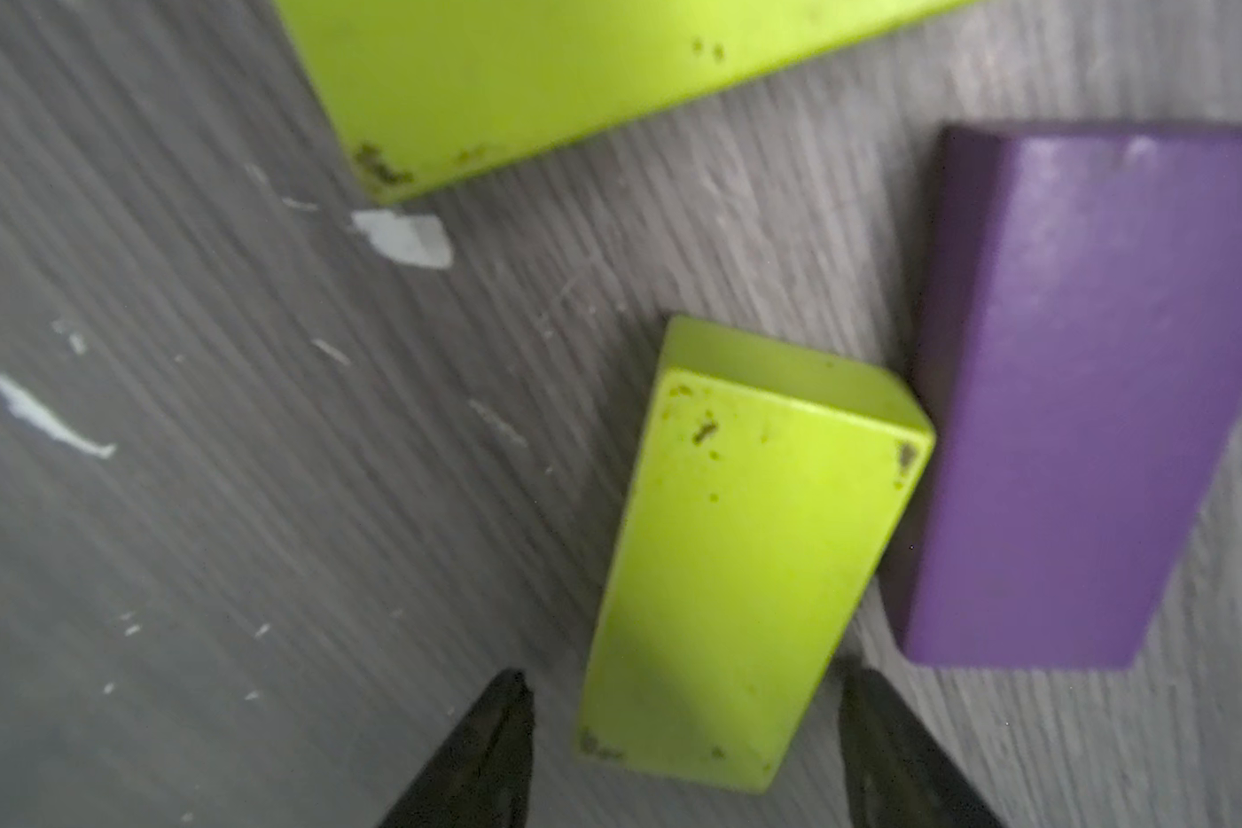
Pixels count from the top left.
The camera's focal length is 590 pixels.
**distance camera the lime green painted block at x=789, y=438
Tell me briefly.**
The distance from the camera to the lime green painted block at x=789, y=438 is 63 mm.

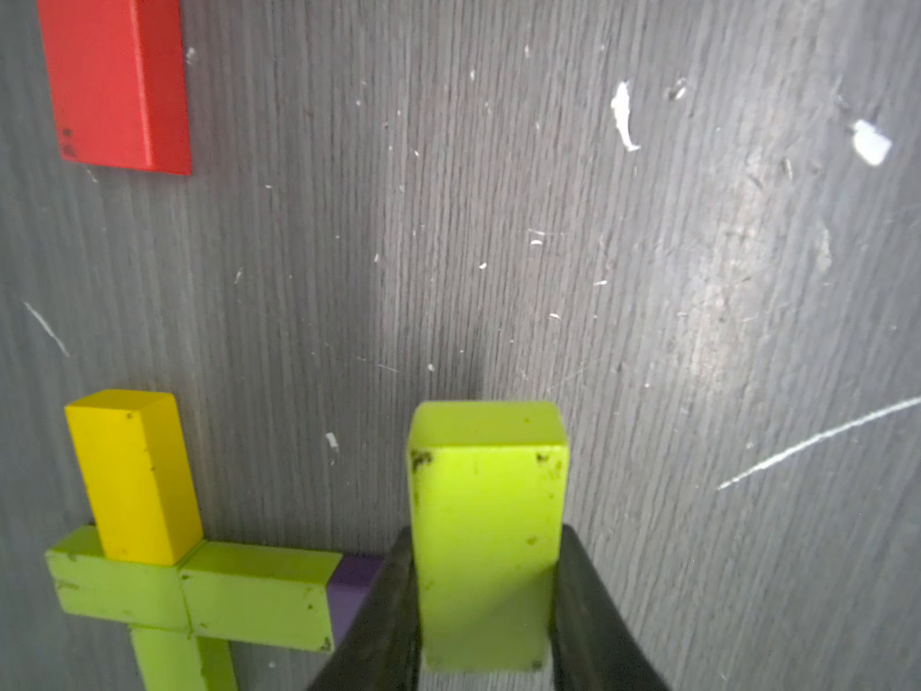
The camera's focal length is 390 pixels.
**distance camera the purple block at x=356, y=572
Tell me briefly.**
The distance from the camera to the purple block at x=356, y=572 is 143 mm.

